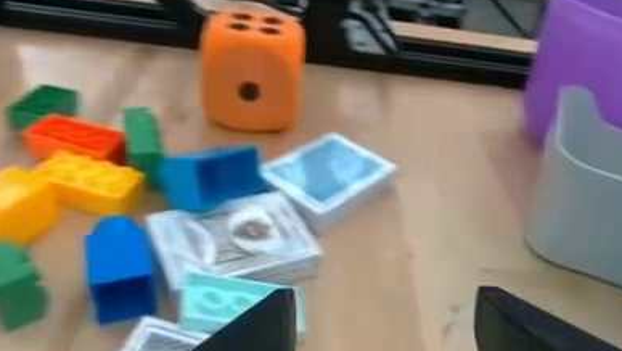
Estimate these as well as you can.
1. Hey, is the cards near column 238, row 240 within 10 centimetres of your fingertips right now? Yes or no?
No.
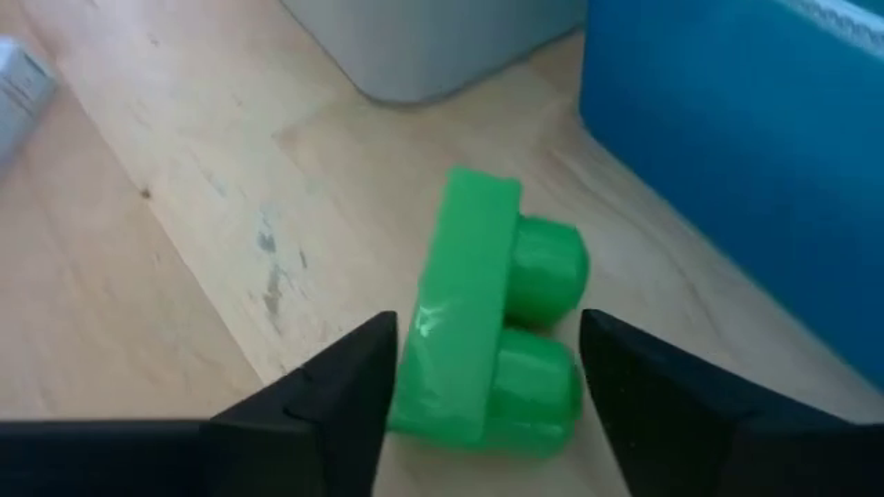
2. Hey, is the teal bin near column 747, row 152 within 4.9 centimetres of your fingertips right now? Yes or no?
No.
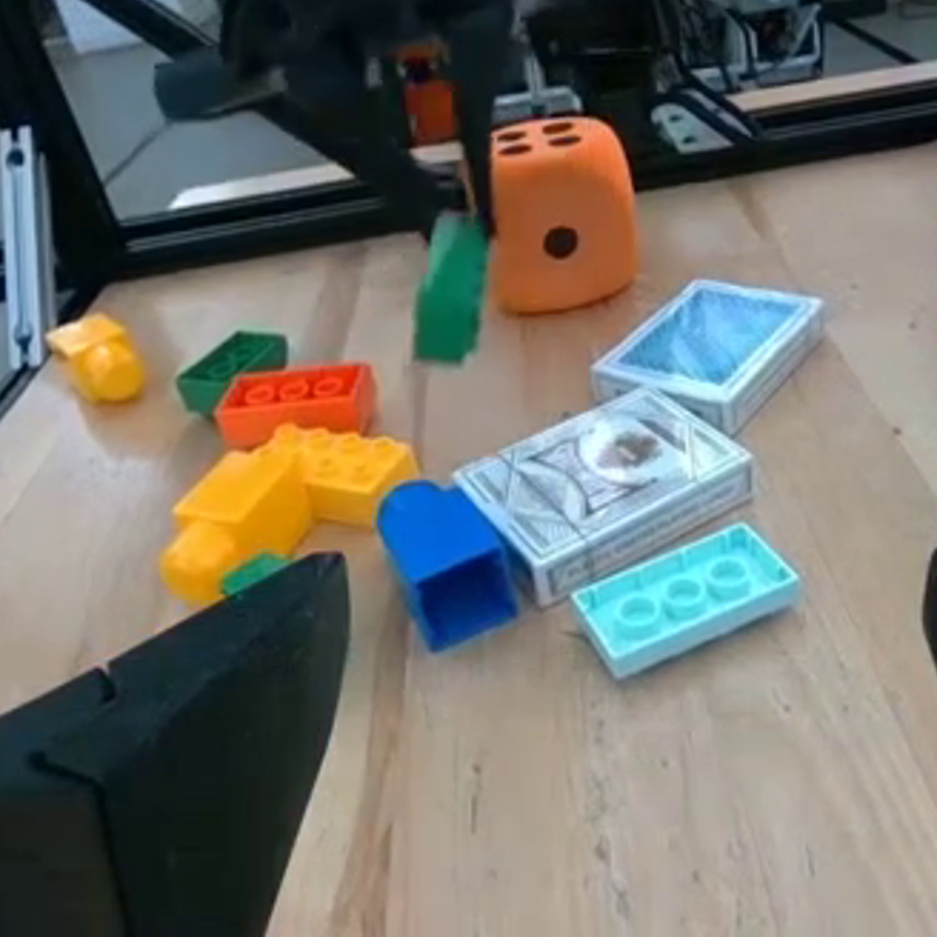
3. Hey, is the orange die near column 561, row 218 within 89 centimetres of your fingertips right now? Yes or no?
Yes.
